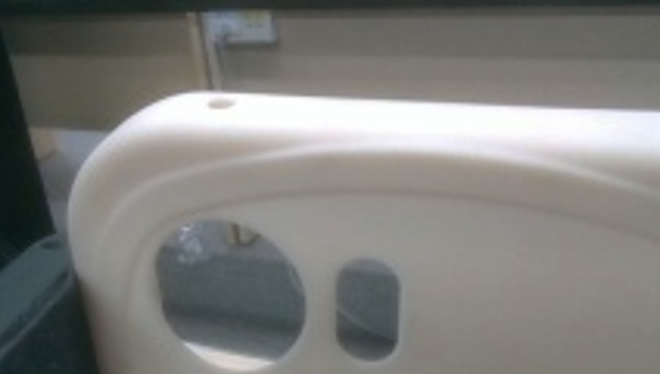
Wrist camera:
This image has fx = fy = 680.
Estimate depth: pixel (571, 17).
54.6 in.

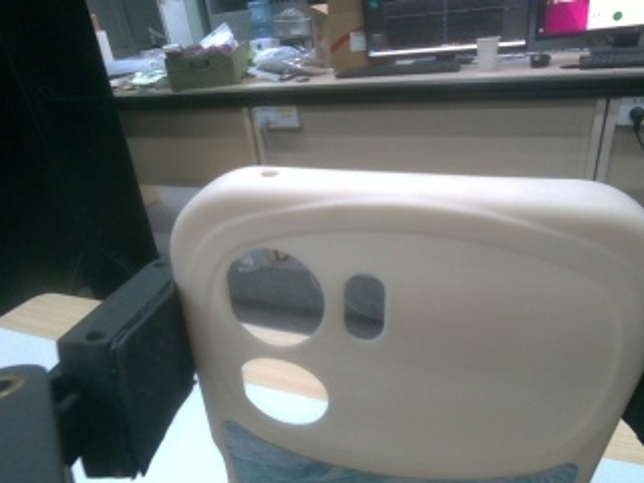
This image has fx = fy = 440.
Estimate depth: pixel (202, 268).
3.0 in.

